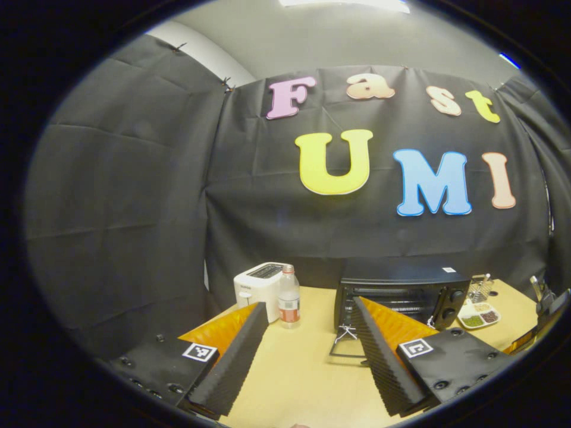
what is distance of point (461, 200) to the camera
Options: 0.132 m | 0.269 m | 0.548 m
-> 0.548 m
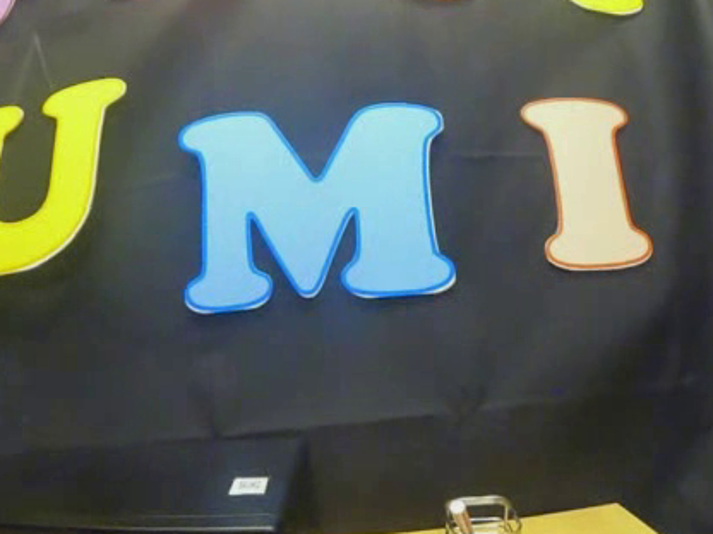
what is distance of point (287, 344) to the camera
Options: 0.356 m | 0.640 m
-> 0.640 m
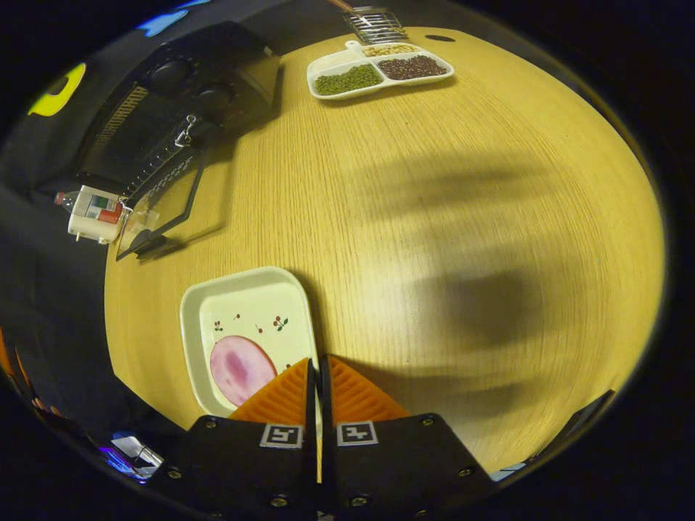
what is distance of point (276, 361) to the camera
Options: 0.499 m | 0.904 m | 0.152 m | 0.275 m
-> 0.152 m
